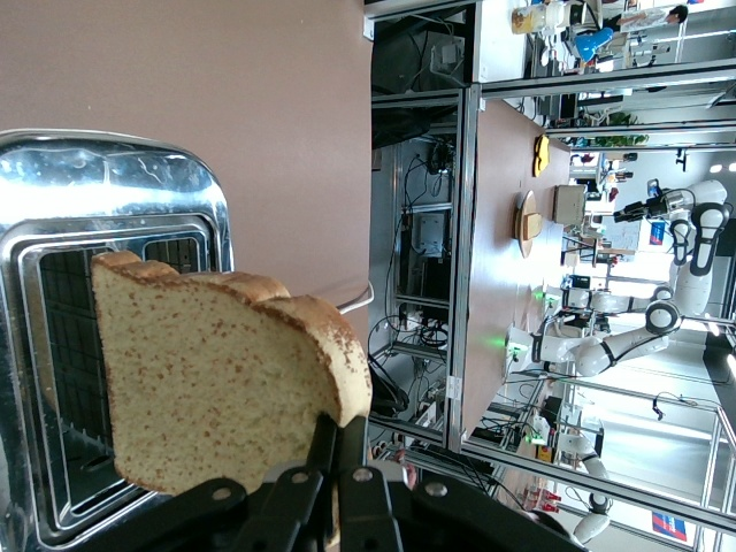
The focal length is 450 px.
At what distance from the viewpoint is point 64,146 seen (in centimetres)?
20.3

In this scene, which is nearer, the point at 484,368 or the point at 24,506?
the point at 24,506

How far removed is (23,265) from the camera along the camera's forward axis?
19.4 cm

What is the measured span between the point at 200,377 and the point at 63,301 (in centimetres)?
8.7

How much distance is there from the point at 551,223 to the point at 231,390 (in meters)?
2.738

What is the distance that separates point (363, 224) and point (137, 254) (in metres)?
0.564

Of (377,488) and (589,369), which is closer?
(377,488)

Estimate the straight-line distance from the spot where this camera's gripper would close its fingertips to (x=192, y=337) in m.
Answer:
0.076

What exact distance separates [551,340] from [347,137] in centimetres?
151.6

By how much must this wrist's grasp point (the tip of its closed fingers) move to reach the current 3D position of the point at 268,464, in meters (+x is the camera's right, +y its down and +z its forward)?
(-0.030, 0.014, 0.013)

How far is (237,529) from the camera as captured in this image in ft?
0.346

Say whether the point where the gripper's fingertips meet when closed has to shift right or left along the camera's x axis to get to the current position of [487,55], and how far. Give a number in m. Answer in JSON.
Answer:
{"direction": "right", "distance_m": 0.357}

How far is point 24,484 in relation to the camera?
0.207 metres

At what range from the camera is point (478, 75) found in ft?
4.197

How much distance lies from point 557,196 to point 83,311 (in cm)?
281.2

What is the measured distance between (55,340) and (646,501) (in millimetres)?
1578

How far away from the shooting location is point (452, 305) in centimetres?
141.3

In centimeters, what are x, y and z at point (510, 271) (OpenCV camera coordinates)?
(57.6, -2.4, 184.1)

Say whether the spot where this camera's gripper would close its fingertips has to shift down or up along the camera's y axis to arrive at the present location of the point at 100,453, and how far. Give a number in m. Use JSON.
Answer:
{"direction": "down", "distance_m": 0.041}

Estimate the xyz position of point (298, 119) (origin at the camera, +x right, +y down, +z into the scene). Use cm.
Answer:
(-9.9, -21.8, 60.9)

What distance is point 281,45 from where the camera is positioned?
1.855 feet

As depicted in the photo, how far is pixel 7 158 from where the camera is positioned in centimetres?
18.6

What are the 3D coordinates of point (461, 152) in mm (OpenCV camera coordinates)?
(268, -371, 1313)

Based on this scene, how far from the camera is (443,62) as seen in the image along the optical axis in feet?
4.940

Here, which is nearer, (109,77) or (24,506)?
(24,506)

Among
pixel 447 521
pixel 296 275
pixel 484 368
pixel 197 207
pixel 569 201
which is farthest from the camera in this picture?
pixel 569 201

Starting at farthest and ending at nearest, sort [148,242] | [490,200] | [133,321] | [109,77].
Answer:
[490,200], [109,77], [148,242], [133,321]
